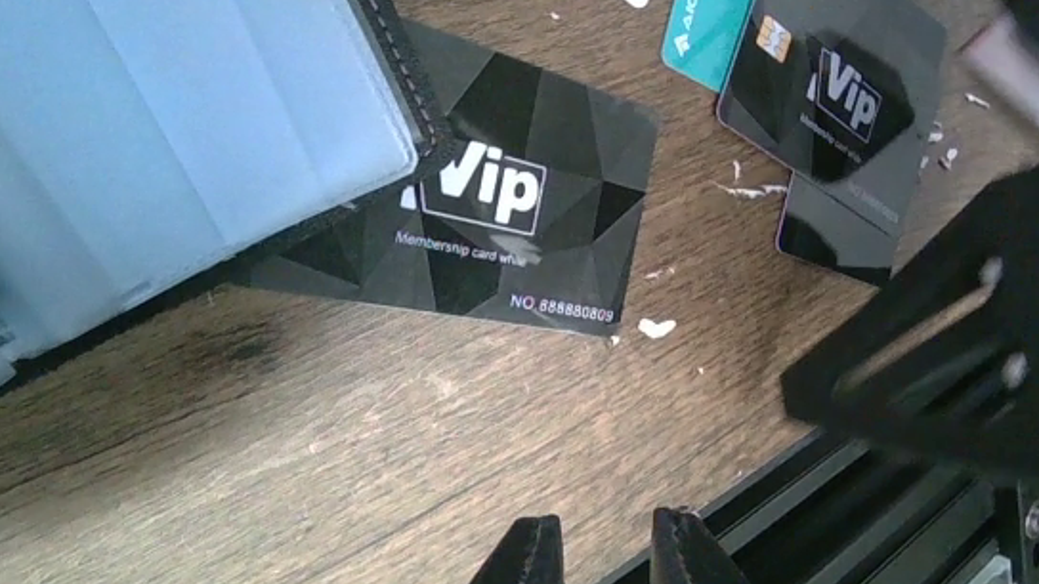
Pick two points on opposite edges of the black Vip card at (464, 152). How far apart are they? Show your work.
True span: about 5.3 cm
Edges: (433, 309), (486, 47)
Apparent span = sqrt((486 - 433)^2 + (309 - 47)^2) = 267 px
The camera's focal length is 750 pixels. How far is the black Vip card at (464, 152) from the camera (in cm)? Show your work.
Depth = focal length * true span / apparent span = 750 * 5.3 / 267 = 14.9 cm
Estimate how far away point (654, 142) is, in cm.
17.5
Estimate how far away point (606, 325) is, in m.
0.174
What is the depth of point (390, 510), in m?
0.149
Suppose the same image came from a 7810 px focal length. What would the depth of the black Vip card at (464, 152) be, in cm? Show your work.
Depth = focal length * true span / apparent span = 7810 * 5.3 / 267 = 155.0 cm
